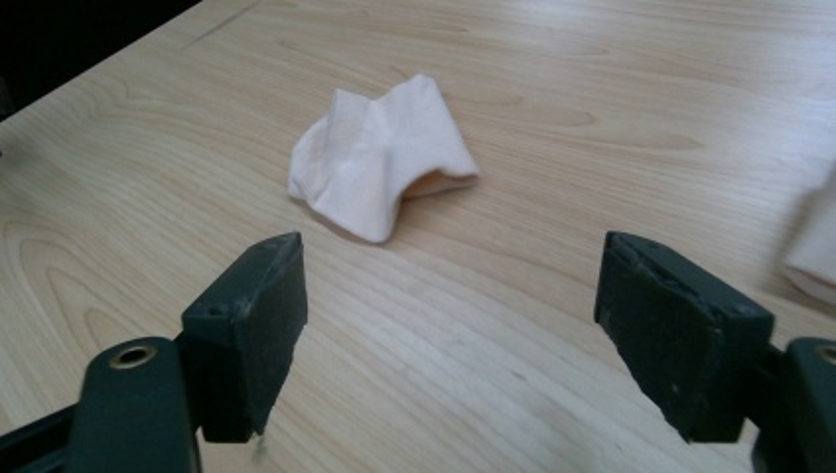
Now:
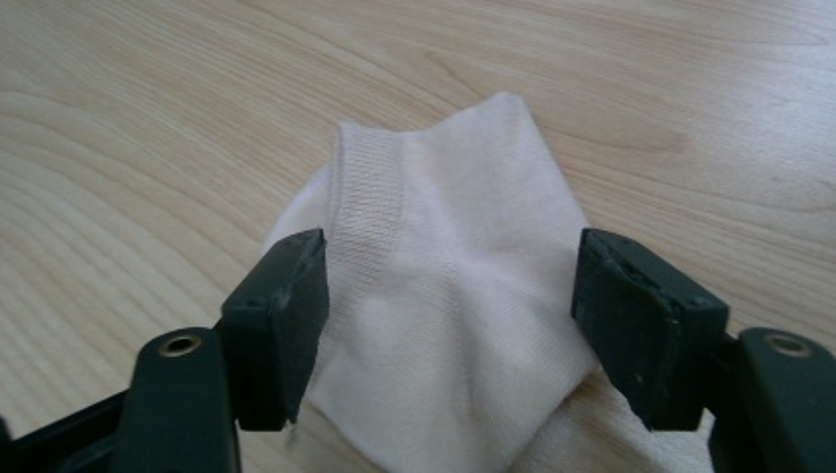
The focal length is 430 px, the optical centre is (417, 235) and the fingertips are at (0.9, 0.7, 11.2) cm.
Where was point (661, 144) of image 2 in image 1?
[509, 102]
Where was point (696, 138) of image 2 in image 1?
[529, 98]
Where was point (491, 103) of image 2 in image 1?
[415, 80]
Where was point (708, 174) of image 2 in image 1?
[533, 113]
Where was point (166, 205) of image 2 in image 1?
[238, 145]
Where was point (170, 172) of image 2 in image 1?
[240, 130]
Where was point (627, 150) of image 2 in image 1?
[492, 105]
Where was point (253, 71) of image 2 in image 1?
[289, 81]
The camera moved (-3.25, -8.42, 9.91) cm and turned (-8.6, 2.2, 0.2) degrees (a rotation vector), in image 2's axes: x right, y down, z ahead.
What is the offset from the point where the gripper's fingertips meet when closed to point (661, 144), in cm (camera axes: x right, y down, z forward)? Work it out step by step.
Same point in image 1: (509, 102)
Lens distortion: small
Without the rotation = (509, 102) rotated by (8.6, -2.2, -0.2) degrees = (496, 28)
Shift in x = 496 - 661 = -165 px
Pixels from centre = 496 - 417 = 79 px
Depth = (focal length · move right - pixels from centre · move ahead) / shift = (430 · (-3.25) - 79 · 9.91) / (-165) = (-1397.5 - 782.89) / (-165) = -2180.39 / (-165) = 13.2 cm
Right of the camera = (x - centre x) · depth / focal length = (661 - 417) · 13.2 / 430 = 7.5 cm
Down from the camera = (y - centre y) · depth / focal length = (144 - 235) · 13.2 / 430 = -2.8 cm
Offset = (right, down, depth) - fingertips = (7.5, -2.8, 13.2) - (0.9, 0.7, 11.2) = (6.6, -3.5, 2.0) cm
Would closing now pinch that exact spot? no
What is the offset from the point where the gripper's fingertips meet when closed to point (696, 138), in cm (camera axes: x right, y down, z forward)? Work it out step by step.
Same point in image 1: (529, 98)
Lens distortion: small
Without the rotation = (529, 98) rotated by (8.6, -2.2, -0.2) degrees = (517, 24)
Shift in x = 517 - 696 = -179 px
Pixels from centre = 517 - 417 = 100 px
Depth = (focal length · move right - pixels from centre · move ahead) / shift = (430 · (-3.25) - 100 · 9.91) / (-179) = (-1397.5 - 991) / (-179) = -2388.5 / (-179) = 13.3 cm
Right of the camera = (x - centre x) · depth / focal length = (696 - 417) · 13.3 / 430 = 8.6 cm
Down from the camera = (y - centre y) · depth / focal length = (138 - 235) · 13.3 / 430 = -3.0 cm
Offset = (right, down, depth) - fingertips = (8.6, -3.0, 13.3) - (0.9, 0.7, 11.2) = (7.7, -3.7, 2.1) cm
Would closing now pinch that exact spot? no
